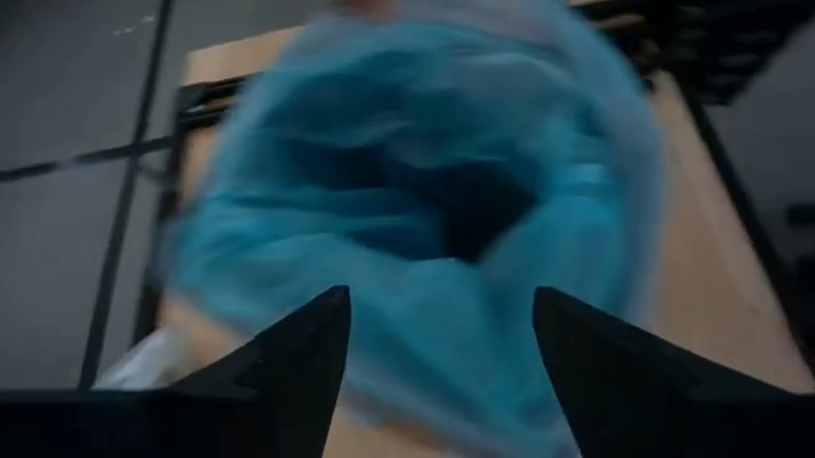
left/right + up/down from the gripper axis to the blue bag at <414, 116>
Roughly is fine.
In the gripper frame, pointing the fingers straight at the blue bag at <414, 116> calls for a shift of 1 centimetre left and 4 centimetres up.
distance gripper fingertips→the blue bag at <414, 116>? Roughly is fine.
The straight-line distance between the gripper tips and the blue bag at <414, 116> is 18 centimetres.
